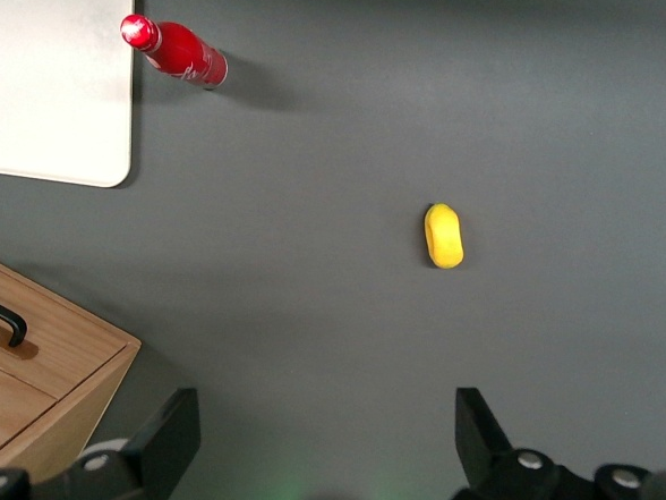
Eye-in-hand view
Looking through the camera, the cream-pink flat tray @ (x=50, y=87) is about 56.1 centimeters away.
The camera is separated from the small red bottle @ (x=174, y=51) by 41.6 centimeters.
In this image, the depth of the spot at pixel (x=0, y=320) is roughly 51.2 centimeters.
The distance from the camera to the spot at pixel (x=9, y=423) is 42.3 centimeters.
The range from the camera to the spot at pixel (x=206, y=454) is 67.6 centimeters.
